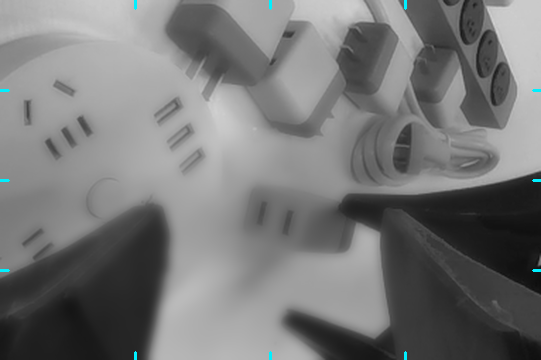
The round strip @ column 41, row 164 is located 7.5 cm from the end effector's fingertips.
